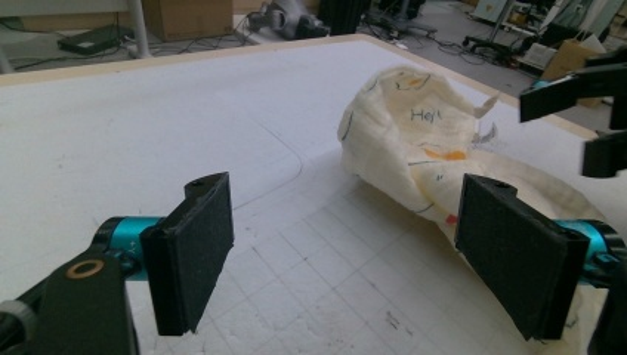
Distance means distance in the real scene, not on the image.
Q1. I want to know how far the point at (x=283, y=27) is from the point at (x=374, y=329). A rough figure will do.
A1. Approximately 248 centimetres

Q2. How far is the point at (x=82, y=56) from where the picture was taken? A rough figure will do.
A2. Approximately 176 centimetres

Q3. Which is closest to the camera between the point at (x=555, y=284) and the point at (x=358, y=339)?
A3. The point at (x=555, y=284)

